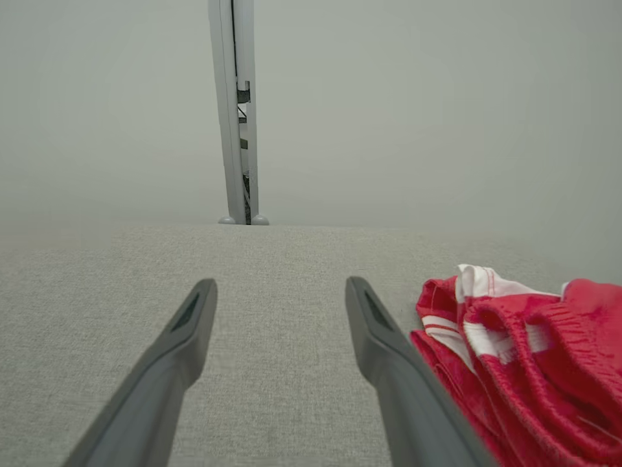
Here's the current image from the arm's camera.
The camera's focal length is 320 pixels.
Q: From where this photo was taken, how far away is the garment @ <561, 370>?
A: About 0.165 metres
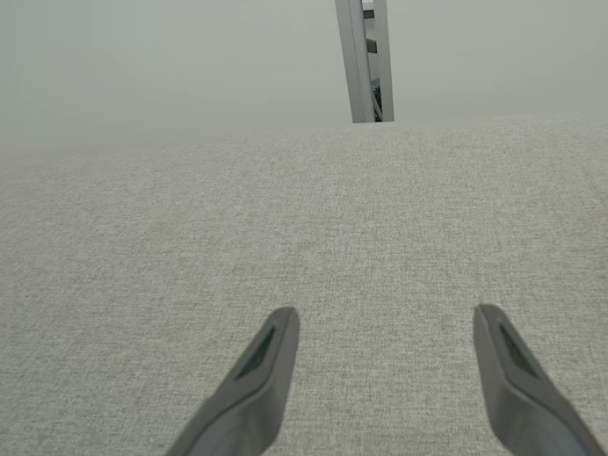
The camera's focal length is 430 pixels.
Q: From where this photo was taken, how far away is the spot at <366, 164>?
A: About 0.314 metres
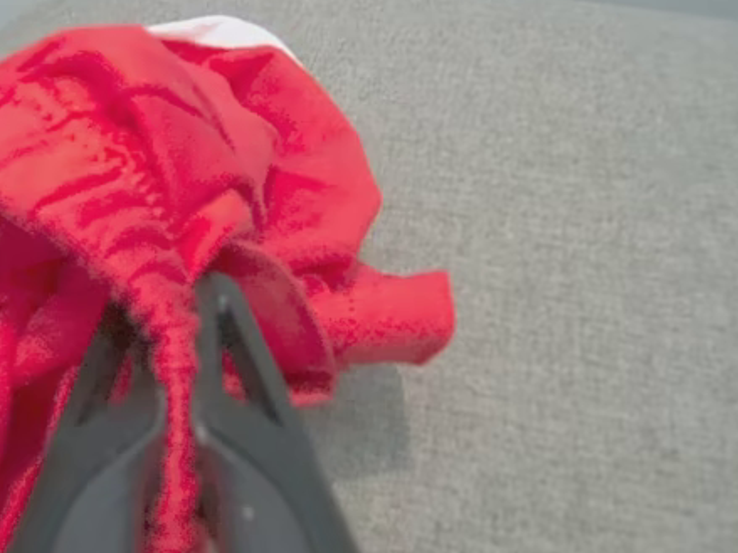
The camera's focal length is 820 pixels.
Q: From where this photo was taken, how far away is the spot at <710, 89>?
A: About 0.276 metres
